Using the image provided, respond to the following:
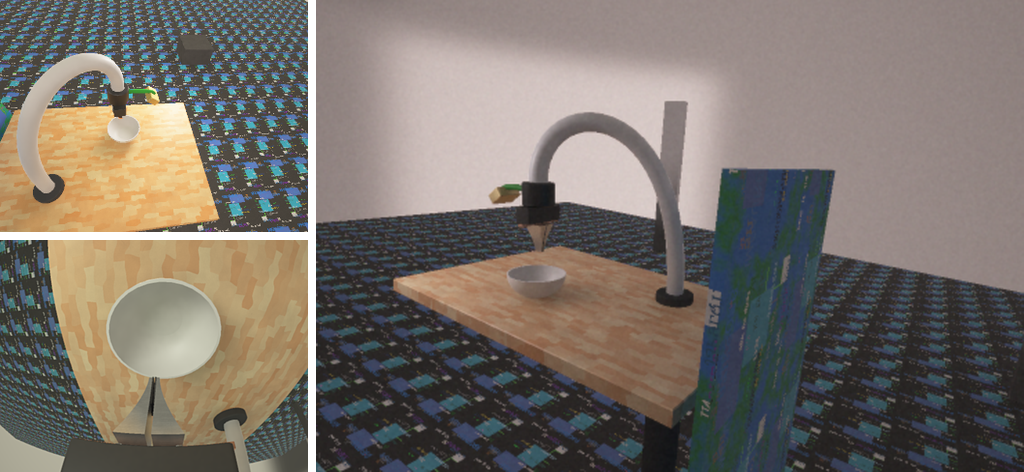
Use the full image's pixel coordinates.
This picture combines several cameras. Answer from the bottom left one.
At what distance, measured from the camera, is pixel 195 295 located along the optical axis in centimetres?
16.8

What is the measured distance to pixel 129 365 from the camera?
0.21m

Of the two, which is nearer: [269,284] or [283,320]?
[269,284]

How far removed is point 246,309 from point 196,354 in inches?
3.86

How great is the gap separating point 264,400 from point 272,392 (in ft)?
0.10

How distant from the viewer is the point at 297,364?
25.2cm

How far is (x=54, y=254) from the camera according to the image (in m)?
0.16

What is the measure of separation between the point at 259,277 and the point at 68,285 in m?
0.26

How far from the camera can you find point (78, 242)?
154 millimetres

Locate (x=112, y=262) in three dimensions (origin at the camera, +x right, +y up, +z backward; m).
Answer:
(-0.052, 0.113, -0.172)

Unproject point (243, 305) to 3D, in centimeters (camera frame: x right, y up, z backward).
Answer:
(12.3, 7.1, -19.4)

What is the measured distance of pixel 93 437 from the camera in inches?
87.41

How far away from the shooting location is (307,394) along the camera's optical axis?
145.3 centimetres

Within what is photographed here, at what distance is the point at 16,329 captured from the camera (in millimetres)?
1065

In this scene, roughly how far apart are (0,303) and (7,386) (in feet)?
4.44

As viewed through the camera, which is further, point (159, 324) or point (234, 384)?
point (234, 384)
